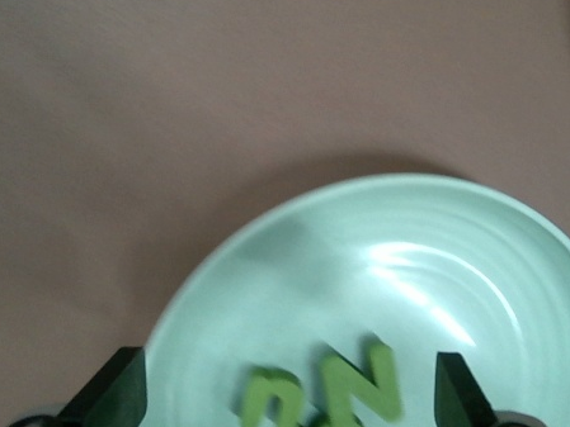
> depth of the surface at (74, 384)
(in cm) Answer in JSON.
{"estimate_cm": 20.1}
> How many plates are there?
There is one plate.
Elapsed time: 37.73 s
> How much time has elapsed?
37.73 seconds have elapsed.
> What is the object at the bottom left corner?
It is a black gripper finger.
> How far off is the surface at (543, 248) from whoever took this picture, in cm? Answer in JSON.
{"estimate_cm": 19.2}
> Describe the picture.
A robot gripper is over a pale green plate holding green letter shapes, on a plain brownish surface.
> Quick one: the surface at (566, 387) or the surface at (88, 411), which is farther out from the camera? Answer in JSON.
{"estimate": "surface at (566, 387)"}
